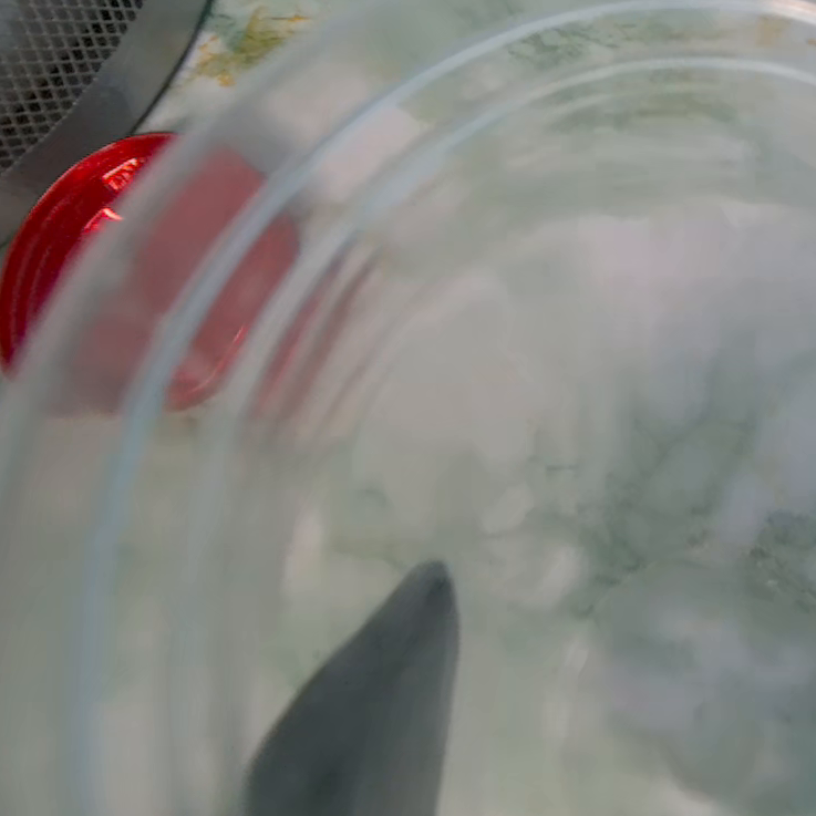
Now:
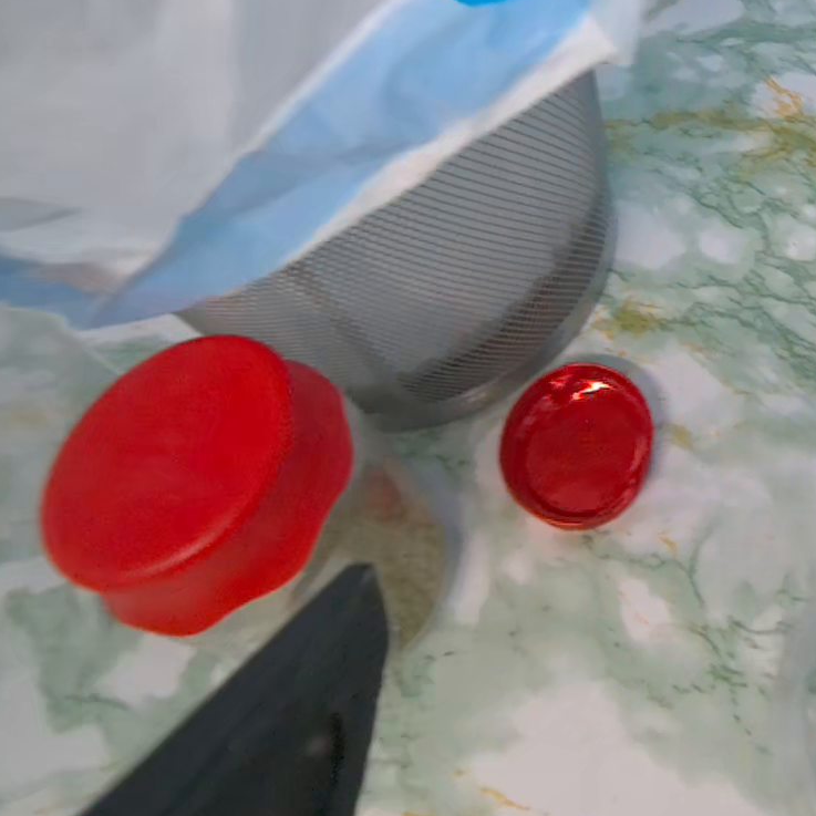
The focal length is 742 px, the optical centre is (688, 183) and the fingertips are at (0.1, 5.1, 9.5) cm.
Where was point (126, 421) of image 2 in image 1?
out of view
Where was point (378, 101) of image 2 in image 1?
out of view
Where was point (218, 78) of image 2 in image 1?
out of view
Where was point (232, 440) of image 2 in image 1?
out of view
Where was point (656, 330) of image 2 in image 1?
[302, 55]
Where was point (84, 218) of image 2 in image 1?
out of view
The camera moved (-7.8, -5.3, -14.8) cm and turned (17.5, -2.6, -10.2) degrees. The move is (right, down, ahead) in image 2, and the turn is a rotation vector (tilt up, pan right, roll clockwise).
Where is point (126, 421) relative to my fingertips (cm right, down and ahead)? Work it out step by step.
Match in image 1: out of view, so can't triangulate
Estimated depth ~ 20.4 cm
Right of the camera ~ -15.6 cm
Down from the camera ~ 6.1 cm
From the fingertips = (right, down, depth) - fingertips = (-15.6, 6.1, 20.4) - (0.1, 5.1, 9.5) = (-15.7, 1.0, 10.9) cm
Would the fingertips close on that exact spot? no
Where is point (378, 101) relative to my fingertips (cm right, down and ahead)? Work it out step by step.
Match in image 1: out of view, so can't triangulate
Estimated depth ~ 14.5 cm
Right of the camera = (x - centre x) * depth / focal length = (378 - 688) * 14.5 / 742 = -6.1 cm
Down from the camera = (y - centre y) * depth / focal length = (101 - 183) * 14.5 / 742 = -1.6 cm
From the fingertips = (right, down, depth) - fingertips = (-6.1, -1.6, 14.5) - (0.1, 5.1, 9.5) = (-6.2, -6.7, 5.0) cm
Would the fingertips close on that exact spot? no
